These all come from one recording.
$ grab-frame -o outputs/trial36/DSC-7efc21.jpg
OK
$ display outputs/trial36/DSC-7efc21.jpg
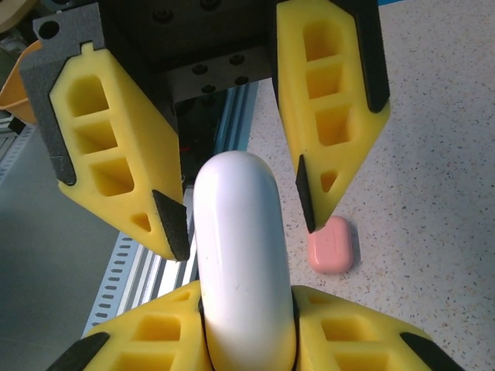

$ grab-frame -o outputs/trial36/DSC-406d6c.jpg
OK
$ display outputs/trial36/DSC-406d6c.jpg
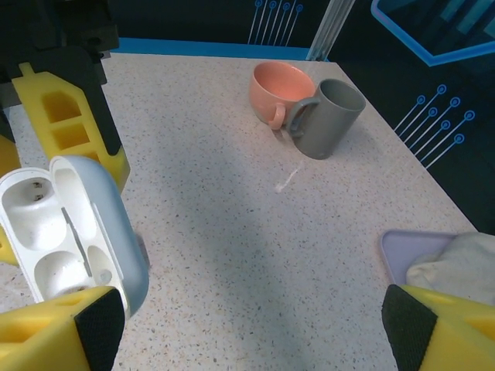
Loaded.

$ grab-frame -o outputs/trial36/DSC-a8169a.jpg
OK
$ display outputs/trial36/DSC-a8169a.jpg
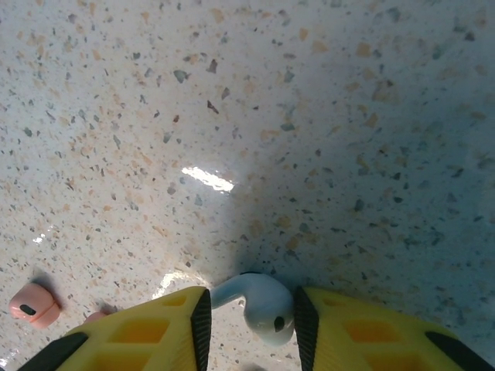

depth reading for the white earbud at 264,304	84 millimeters
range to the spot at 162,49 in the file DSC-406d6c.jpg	640 millimeters
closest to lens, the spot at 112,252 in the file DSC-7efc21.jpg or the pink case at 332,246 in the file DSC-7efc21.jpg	The pink case at 332,246 in the file DSC-7efc21.jpg
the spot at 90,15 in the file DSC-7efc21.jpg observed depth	85 millimeters
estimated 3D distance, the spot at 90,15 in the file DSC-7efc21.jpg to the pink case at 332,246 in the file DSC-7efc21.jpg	272 millimeters
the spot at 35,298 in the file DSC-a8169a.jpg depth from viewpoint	136 millimeters
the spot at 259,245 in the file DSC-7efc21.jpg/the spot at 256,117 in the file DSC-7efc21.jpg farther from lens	The spot at 256,117 in the file DSC-7efc21.jpg
